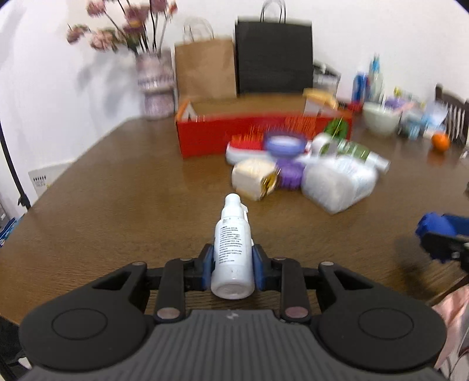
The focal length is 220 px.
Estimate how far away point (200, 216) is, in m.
0.243
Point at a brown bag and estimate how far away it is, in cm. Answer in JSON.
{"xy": [204, 64], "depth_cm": 64.8}
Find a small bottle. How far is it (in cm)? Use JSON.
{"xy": [233, 274], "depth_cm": 11.9}
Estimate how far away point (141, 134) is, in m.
0.533
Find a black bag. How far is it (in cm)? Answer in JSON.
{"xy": [274, 53], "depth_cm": 59.6}
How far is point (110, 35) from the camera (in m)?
0.455
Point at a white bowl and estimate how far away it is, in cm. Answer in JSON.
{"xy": [381, 121], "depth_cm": 46.7}
